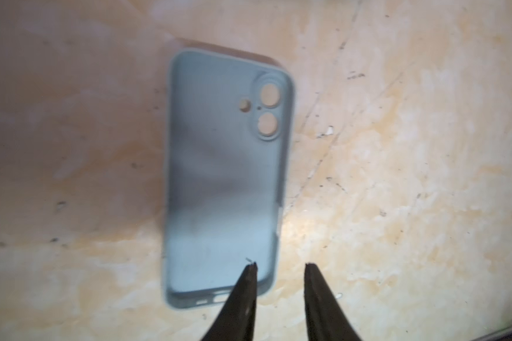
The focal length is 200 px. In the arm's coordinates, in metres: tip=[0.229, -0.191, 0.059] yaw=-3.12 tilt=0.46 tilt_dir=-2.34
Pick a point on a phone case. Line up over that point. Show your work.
Phone case: at (223, 172)
Spot straight below the gripper: (254, 227)
Error right in the image ~ -0.020 m
Error up in the image ~ 0.039 m
Image right, in the arm's axes = (cos(yaw), sin(yaw)) = (cos(-3.12), sin(-3.12)) = (-1.000, -0.022)
Image up, in the arm's axes = (-sin(yaw), cos(yaw)) = (0.022, -1.000)
Move = error right * image right + error up * image up = -0.020 * (-1.000, -0.022) + 0.039 * (0.022, -1.000) = (0.021, -0.039) m
Target = tip + move = (0.229, -0.191) + (0.021, -0.039) = (0.250, -0.230) m
Distance to move = sqrt(0.021**2 + (-0.039)**2) = 0.044 m
Already lined up (within 0.02 m)? 0.044 >= 0.02, so no
